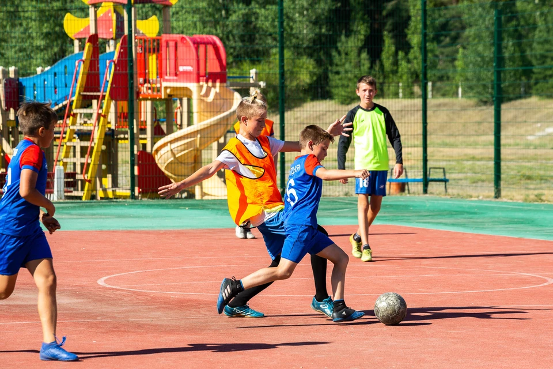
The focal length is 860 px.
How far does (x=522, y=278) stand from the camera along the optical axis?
872cm

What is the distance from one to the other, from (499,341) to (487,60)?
43355 millimetres

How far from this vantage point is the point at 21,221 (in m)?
5.44

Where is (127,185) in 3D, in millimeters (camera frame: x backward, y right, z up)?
(-23078, -3986, -23)

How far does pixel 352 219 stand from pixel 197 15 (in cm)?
2849

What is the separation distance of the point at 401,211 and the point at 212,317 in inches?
369

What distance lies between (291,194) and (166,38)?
14.0 metres

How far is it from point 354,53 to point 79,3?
1834 centimetres

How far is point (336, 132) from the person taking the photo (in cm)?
762

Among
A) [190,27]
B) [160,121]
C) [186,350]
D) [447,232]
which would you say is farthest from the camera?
[190,27]

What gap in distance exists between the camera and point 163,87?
20.0 meters

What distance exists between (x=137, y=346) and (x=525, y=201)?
505 inches

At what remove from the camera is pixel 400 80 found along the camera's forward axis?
28.0 meters

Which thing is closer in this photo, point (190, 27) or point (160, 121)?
point (160, 121)

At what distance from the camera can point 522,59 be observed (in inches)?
1736

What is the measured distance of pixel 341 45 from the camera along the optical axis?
2131 centimetres

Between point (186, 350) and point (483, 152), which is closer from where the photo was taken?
point (186, 350)

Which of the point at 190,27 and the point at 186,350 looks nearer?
the point at 186,350

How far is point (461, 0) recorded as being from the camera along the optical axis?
66.0 meters

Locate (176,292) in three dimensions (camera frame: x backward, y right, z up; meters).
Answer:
(-8.09, -0.94, -1.01)

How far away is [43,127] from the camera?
5547 mm

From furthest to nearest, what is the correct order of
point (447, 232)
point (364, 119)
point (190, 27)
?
1. point (190, 27)
2. point (447, 232)
3. point (364, 119)

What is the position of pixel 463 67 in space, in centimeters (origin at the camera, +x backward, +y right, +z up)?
(-5269, 1142, 716)
